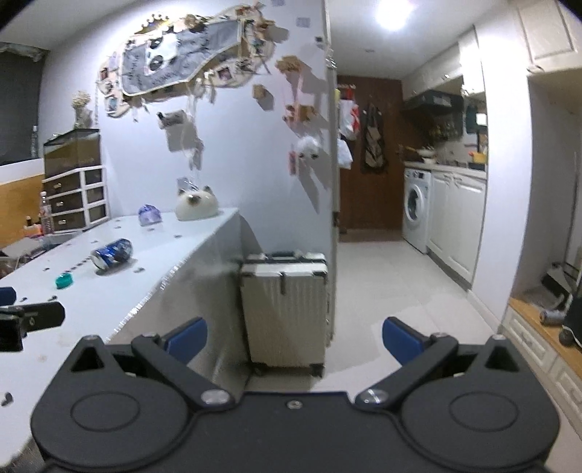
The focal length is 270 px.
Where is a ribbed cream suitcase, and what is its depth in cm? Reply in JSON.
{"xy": [283, 288], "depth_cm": 103.1}
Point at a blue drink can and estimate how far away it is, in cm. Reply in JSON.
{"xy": [116, 253], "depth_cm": 53.2}
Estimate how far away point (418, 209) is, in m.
2.569
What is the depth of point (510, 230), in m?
1.191
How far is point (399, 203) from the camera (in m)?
3.156
